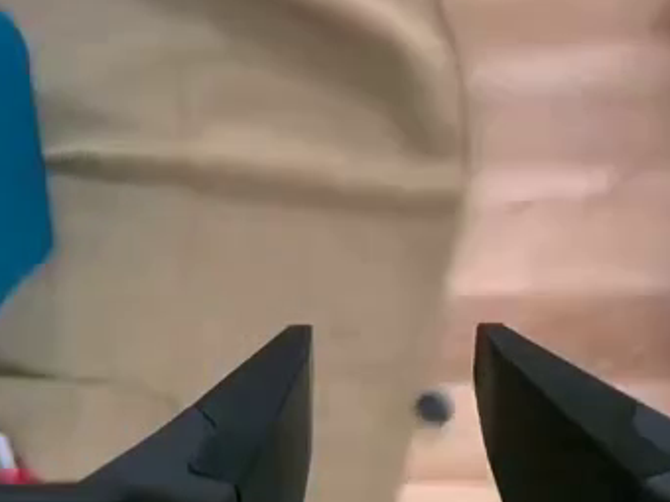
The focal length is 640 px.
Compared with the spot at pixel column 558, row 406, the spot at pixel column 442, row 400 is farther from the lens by 22.5 centimetres.
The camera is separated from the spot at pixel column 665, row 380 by 29.6 centimetres.
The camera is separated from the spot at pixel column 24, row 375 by 29.6 centimetres.
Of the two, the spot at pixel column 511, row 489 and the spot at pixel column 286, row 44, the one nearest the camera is the spot at pixel column 511, row 489.
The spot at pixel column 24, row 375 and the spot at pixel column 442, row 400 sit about 19.4 centimetres from each other.
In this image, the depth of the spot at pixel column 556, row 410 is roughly 7.4 centimetres.
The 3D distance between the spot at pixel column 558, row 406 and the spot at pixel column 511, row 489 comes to 2.1 centimetres.
